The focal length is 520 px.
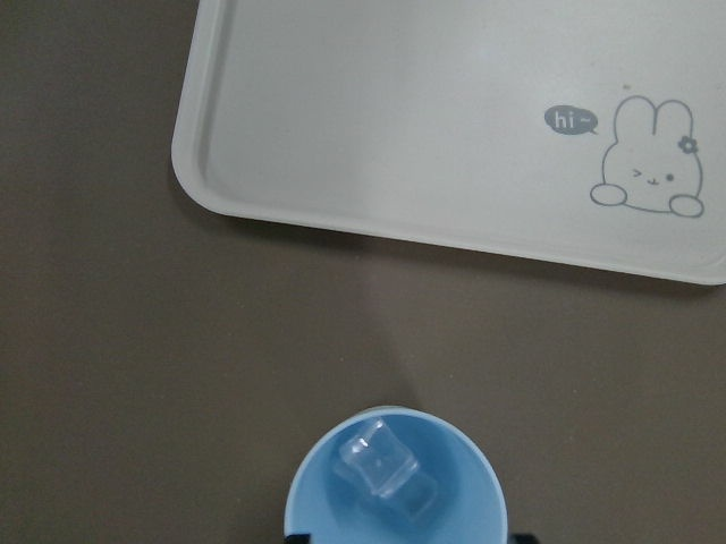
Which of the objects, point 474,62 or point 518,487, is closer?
point 518,487

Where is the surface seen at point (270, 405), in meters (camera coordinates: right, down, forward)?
(-0.048, 0.068, 0.266)

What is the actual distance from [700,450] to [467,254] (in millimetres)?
153

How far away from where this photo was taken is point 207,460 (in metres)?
0.26

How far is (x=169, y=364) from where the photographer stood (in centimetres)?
26.8

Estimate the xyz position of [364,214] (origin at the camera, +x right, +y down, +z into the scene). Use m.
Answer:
(0.000, -0.029, 0.275)

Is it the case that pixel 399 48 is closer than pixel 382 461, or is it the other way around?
pixel 382 461

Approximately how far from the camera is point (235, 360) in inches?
10.56

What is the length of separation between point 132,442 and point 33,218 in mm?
129

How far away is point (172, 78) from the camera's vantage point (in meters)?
0.28

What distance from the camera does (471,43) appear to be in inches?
11.22

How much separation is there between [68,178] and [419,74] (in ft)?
0.64

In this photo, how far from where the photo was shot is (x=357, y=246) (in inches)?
10.80

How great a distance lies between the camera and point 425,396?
0.27 metres

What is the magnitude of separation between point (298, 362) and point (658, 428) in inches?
7.29

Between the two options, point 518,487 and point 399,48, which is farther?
point 399,48

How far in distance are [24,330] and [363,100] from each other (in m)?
0.21

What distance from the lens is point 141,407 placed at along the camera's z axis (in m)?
0.27

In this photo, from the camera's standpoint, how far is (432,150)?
27.9 cm

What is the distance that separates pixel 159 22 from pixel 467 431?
0.899 feet

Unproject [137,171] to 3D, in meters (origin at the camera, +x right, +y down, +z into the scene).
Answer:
(-0.120, -0.052, 0.278)
